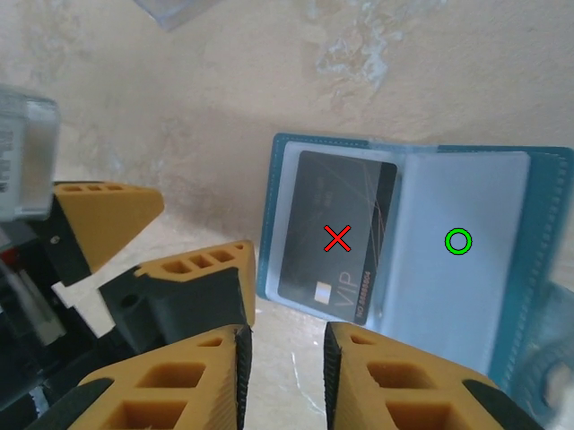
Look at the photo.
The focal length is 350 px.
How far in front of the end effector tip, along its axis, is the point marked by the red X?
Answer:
9.4 cm.
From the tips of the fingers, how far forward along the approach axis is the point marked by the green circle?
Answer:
7.2 cm.
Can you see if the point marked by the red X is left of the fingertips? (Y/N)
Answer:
N.
